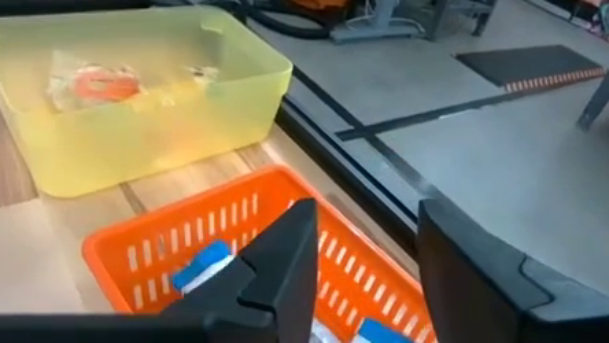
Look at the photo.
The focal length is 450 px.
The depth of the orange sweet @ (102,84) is 361 mm.
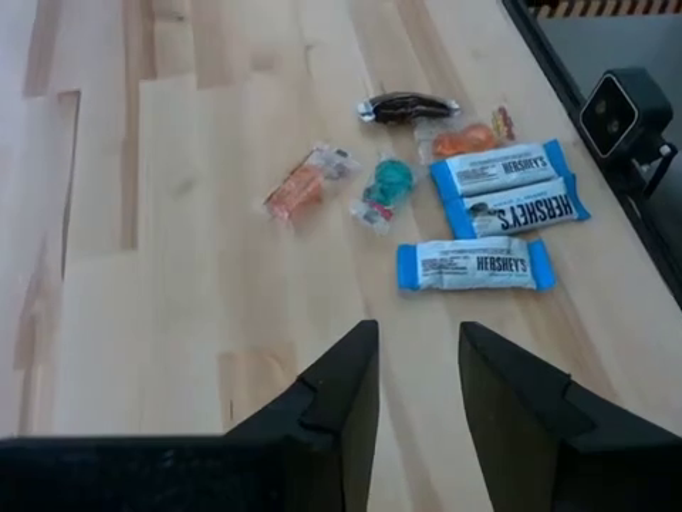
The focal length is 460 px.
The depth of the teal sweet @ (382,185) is 307 mm.
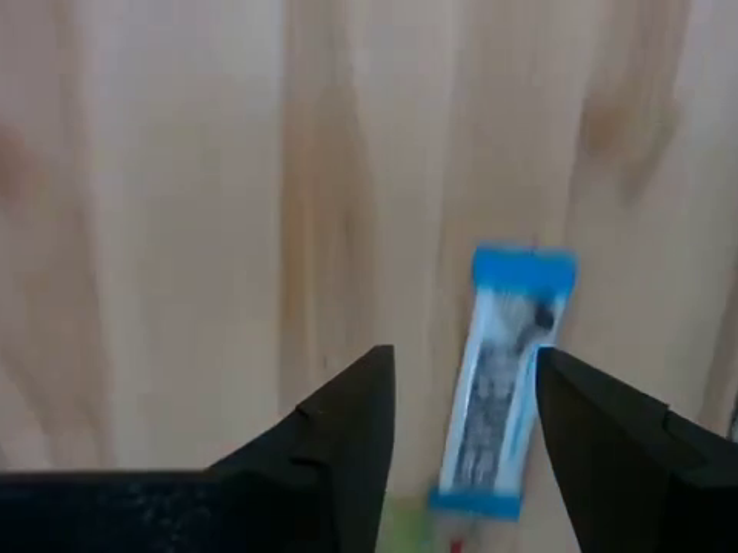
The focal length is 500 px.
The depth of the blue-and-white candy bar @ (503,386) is 159 mm.
